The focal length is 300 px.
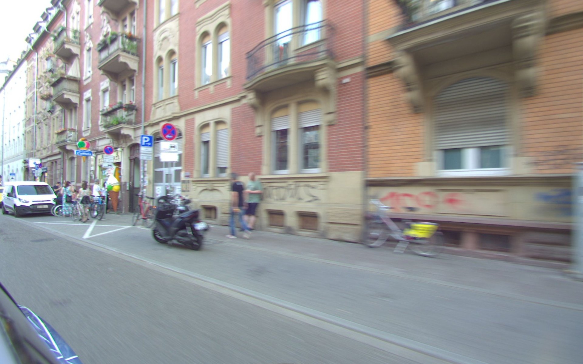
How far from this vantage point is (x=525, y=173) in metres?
5.42

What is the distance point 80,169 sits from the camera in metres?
21.4

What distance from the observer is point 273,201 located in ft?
30.2

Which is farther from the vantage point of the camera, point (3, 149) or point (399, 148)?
point (3, 149)

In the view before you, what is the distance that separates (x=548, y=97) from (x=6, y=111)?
57493mm

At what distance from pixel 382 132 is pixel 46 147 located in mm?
31441

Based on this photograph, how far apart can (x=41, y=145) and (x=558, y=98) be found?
36653 mm

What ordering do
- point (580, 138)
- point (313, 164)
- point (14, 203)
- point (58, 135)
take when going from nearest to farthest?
point (580, 138)
point (313, 164)
point (14, 203)
point (58, 135)

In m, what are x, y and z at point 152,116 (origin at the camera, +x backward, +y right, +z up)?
(-14.56, -6.47, 3.03)

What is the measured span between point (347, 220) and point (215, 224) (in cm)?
546

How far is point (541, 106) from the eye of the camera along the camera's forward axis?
17.4ft

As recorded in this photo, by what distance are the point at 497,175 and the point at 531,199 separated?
71cm

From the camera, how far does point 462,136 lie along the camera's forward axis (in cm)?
623

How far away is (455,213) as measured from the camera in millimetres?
6086

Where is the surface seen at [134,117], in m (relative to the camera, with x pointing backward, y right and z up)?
(-15.88, -7.99, 3.21)

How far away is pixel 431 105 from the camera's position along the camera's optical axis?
21.4 feet

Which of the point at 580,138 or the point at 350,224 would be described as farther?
the point at 350,224

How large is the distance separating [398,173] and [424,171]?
0.53 meters

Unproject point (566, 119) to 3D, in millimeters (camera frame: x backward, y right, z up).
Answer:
(-5083, 4686, 1009)

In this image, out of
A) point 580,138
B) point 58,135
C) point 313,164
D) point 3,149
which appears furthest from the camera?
point 3,149

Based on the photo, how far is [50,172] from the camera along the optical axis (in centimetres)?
2592

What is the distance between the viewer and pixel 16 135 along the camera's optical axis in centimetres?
3701

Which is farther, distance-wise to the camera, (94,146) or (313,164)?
(94,146)
